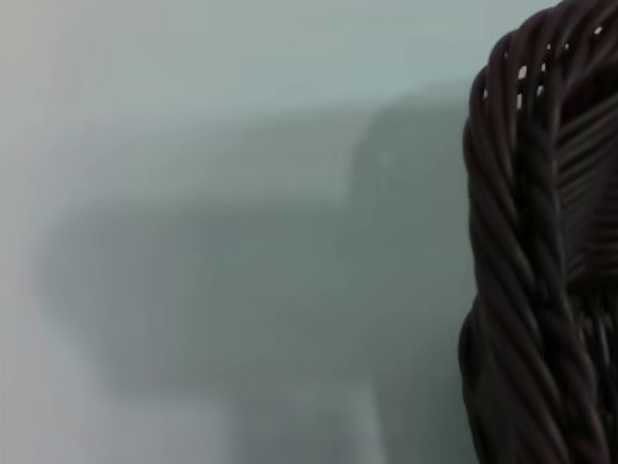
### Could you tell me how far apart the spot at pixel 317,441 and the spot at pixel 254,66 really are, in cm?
12.4

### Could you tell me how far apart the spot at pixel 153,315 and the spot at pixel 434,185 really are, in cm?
9.9

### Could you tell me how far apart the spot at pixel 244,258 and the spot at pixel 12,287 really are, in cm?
7.0

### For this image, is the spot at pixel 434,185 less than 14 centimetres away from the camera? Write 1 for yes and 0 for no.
0

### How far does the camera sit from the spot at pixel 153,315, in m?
0.316

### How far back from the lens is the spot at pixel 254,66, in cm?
34.3

